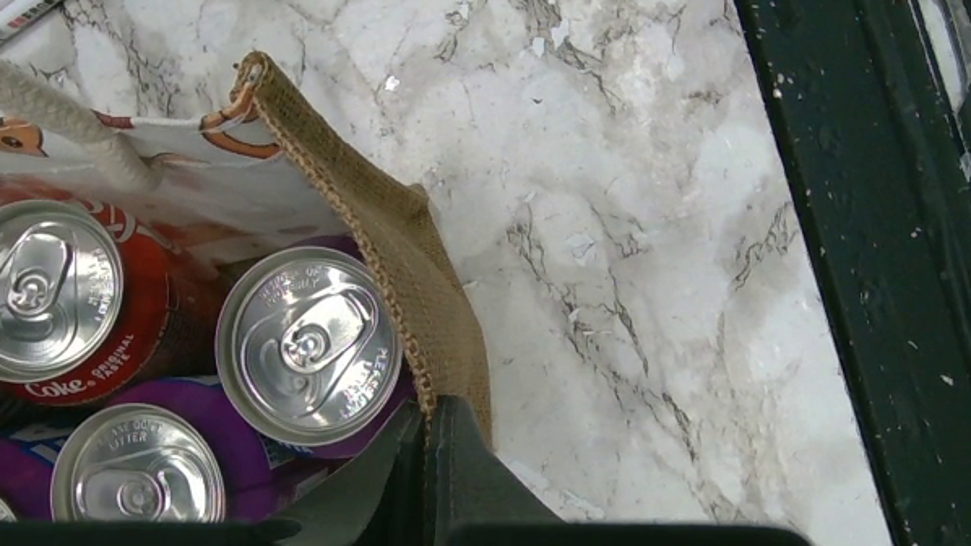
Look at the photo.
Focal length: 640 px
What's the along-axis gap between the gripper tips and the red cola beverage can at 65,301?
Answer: About 43 millimetres
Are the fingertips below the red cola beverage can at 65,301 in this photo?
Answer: Yes
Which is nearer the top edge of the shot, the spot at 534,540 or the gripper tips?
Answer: The gripper tips
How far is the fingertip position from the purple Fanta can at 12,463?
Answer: About 142 millimetres
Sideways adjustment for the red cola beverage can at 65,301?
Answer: Left: 107 millimetres
